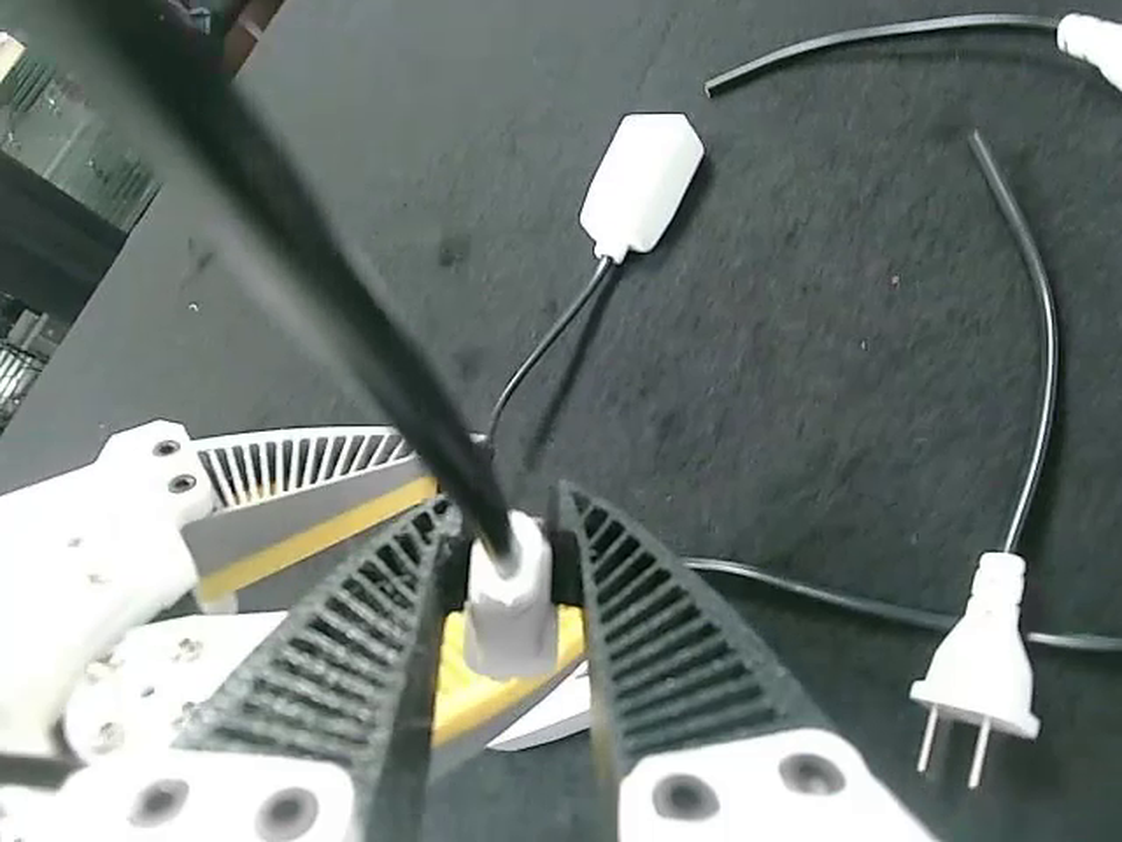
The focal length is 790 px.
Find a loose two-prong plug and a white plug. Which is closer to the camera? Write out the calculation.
Loose two-prong plug: at (980, 665), depth ≈ 17.4 cm
White plug: at (509, 606), depth ≈ 11.5 cm
Comparison: 11.5 < 17.4
Answer: white plug
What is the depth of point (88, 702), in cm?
13.1
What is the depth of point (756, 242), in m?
0.272
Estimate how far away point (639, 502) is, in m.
0.252
